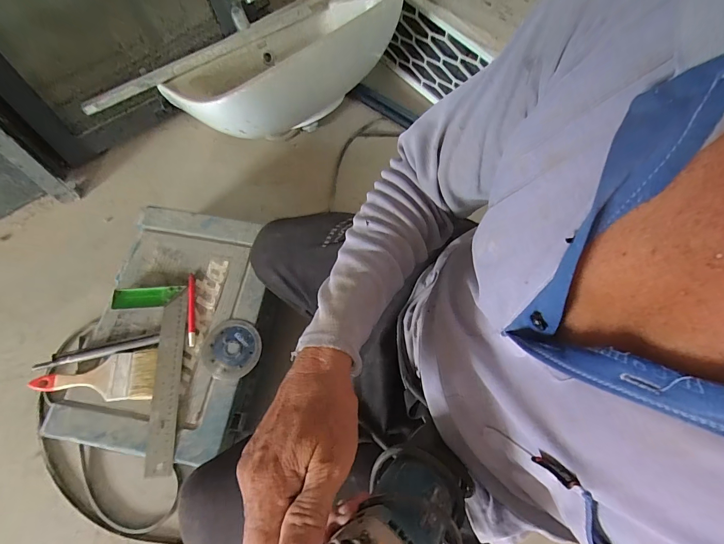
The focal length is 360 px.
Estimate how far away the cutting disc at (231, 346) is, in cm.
62.5
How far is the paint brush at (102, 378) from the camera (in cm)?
60.1
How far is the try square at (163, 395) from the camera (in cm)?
59.8
